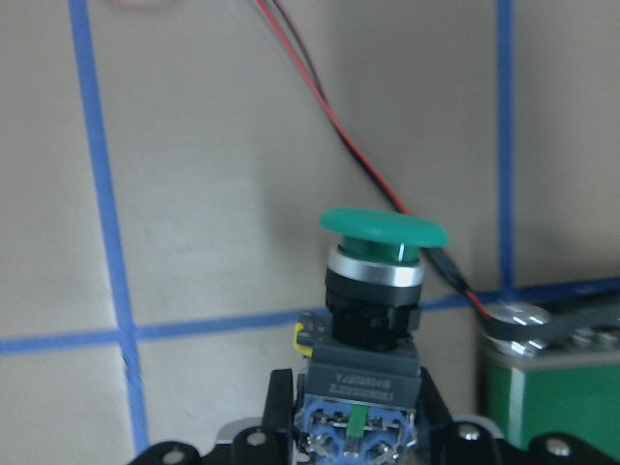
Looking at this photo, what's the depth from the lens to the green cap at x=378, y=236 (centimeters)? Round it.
Looks like 14 centimeters.
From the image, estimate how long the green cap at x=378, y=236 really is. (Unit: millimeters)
36 millimeters.
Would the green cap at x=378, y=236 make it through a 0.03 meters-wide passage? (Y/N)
Y
